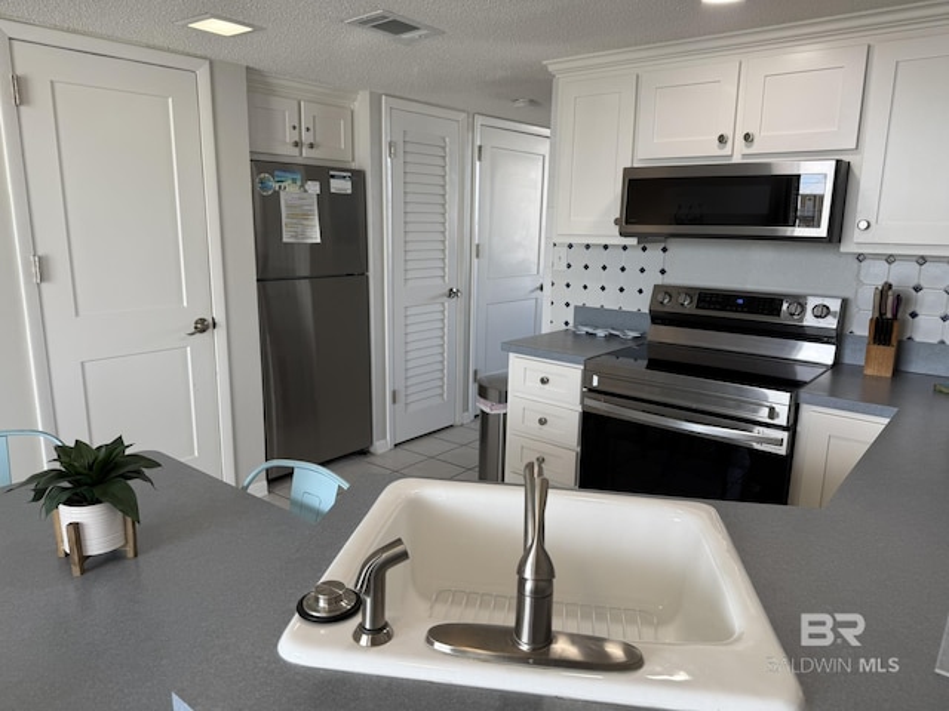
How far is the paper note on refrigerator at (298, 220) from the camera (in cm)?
338.8
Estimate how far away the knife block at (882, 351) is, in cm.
244.7
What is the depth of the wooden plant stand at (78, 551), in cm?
112.2
